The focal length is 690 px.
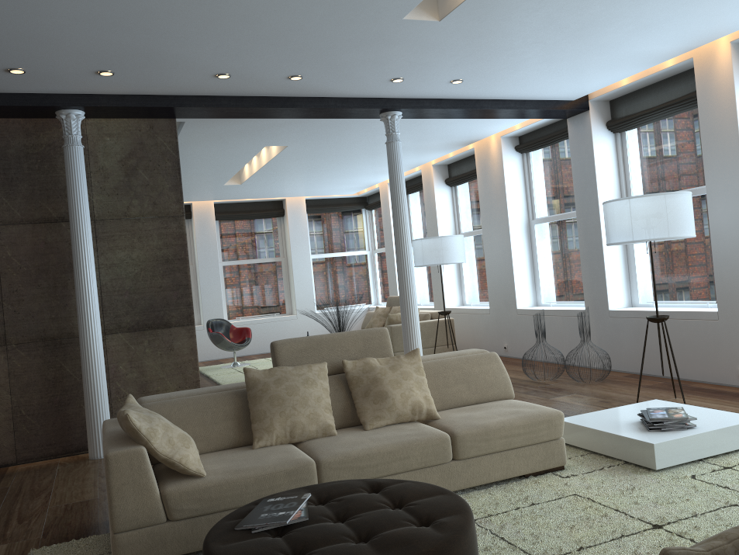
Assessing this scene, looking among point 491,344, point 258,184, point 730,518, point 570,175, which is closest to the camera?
point 730,518

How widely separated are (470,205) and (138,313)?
6.11 meters

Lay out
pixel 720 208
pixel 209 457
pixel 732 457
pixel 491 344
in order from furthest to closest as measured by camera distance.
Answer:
pixel 491 344 > pixel 720 208 > pixel 732 457 > pixel 209 457

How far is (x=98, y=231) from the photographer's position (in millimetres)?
6062

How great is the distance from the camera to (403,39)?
505cm

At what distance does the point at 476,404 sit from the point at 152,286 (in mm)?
3245

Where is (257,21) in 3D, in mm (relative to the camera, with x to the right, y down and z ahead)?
(-723, -1657, 4448)

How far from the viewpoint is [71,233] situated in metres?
5.74

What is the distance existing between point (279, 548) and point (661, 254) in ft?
19.6

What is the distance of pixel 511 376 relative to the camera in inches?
311

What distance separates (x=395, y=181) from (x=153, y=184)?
228 centimetres

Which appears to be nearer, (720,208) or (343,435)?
(343,435)

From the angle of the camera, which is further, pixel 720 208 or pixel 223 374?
pixel 223 374

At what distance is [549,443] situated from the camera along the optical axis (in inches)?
161

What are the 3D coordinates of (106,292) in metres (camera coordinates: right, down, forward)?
(-2.31, 0.13, 6.07)

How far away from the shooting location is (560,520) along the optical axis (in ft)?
10.9

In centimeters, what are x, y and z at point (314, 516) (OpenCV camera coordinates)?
(-22, 94, 273)

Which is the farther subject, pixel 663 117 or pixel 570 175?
pixel 570 175

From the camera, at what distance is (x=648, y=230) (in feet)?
17.7

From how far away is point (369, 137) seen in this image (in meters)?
8.47

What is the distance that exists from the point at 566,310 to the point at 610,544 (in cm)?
545

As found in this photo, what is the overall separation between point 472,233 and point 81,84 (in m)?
6.65

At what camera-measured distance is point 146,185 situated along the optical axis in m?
6.22
